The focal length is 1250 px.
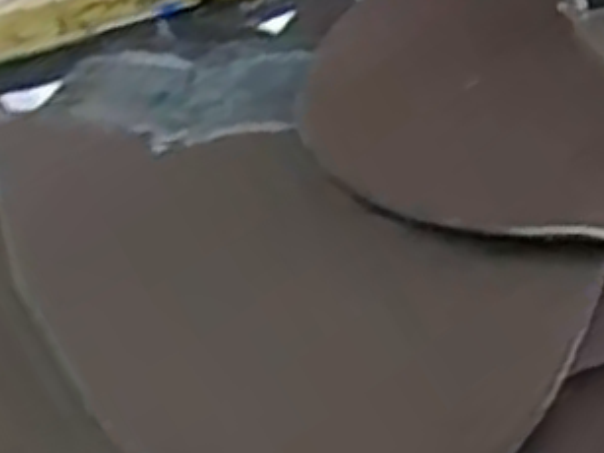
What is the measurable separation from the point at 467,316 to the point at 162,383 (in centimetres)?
9.1

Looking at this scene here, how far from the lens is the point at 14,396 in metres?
0.37

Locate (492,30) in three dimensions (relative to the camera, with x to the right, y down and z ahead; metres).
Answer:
(0.073, -0.076, 0.478)

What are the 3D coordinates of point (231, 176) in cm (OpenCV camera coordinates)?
(-2.2, -1.6, 40.8)

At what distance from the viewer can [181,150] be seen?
41.8cm

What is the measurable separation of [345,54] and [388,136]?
50 millimetres

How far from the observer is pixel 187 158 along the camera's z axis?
1.363 feet

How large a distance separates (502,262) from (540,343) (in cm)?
2.9

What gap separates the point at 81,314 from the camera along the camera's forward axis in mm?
382

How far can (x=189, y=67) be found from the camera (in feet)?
1.49

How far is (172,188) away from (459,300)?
9.8 cm

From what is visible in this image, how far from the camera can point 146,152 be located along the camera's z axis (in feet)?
1.38

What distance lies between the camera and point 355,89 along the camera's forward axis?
43.3cm

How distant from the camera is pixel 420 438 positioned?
1.178ft

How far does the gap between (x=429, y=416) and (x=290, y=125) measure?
0.11m

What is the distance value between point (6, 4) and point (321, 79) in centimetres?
12.7

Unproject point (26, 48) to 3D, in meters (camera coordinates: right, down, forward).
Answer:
(-0.105, -0.069, 0.512)

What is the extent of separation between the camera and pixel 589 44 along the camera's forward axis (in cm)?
46.7
